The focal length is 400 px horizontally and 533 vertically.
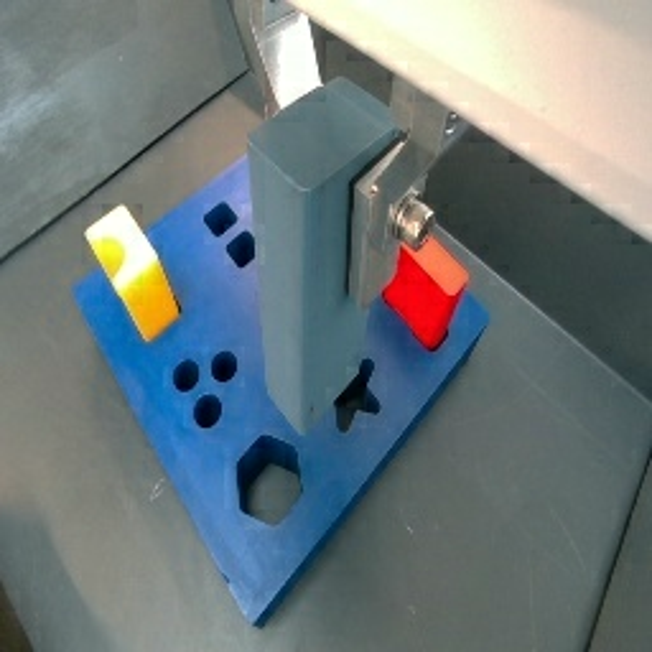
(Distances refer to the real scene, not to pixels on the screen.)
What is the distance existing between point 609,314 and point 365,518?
23.5cm

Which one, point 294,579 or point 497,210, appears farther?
point 497,210

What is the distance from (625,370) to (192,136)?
0.456 m

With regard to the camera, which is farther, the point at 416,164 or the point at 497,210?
the point at 497,210

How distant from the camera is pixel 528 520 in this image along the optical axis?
0.951 feet

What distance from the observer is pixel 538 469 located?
305 millimetres

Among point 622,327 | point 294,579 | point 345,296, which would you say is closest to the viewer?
point 345,296

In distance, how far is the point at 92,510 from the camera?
287 millimetres

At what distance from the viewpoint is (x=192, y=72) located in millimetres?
453

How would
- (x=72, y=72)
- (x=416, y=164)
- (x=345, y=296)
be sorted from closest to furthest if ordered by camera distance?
(x=416, y=164) → (x=345, y=296) → (x=72, y=72)

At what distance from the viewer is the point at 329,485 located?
249 millimetres

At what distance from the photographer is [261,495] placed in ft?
0.954

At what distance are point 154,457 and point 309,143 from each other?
10.03 inches

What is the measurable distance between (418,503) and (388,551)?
3.5 cm

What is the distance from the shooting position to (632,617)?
25.2 cm

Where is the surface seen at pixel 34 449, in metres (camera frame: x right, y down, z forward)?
(-0.219, 0.071, 0.303)

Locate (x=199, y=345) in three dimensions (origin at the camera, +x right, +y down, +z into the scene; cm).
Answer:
(-8.5, 1.0, 28.6)

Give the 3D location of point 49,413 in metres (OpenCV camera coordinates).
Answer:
(-0.215, 0.053, 0.315)

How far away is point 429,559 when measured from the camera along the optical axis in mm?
279

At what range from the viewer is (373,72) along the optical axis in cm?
38.8

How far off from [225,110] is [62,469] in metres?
0.327

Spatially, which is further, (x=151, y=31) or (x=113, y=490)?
(x=151, y=31)

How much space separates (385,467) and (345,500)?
0.224ft
